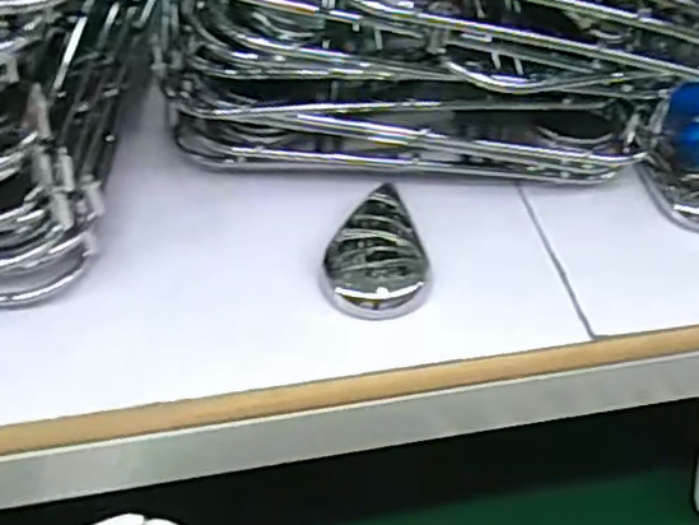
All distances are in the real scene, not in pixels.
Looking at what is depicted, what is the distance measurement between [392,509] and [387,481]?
0.102 feet

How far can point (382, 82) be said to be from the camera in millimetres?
389

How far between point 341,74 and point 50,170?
145 mm

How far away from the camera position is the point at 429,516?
33.57 inches

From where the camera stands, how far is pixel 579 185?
40.7 centimetres

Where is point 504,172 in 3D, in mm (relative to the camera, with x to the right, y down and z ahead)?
(82, -47, 407)

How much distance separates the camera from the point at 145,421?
12.46 inches

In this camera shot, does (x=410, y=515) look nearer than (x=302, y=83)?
No

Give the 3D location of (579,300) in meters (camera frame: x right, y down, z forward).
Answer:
(0.105, 0.017, 0.351)

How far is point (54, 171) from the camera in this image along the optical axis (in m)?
0.323

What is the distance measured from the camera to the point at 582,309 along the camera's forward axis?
0.347m

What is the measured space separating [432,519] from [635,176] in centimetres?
55.3

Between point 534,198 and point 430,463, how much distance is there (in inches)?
21.01

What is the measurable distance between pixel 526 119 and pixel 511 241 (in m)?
0.065

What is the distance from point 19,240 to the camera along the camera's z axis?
33.1 cm

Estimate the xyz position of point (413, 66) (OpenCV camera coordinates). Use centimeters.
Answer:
(3.1, -9.6, 38.2)

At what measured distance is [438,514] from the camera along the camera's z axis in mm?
854

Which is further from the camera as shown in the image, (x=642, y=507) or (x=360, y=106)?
(x=642, y=507)

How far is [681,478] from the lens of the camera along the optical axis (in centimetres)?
80.2

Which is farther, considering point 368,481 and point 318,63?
point 368,481

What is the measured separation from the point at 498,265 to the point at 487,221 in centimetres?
3.0
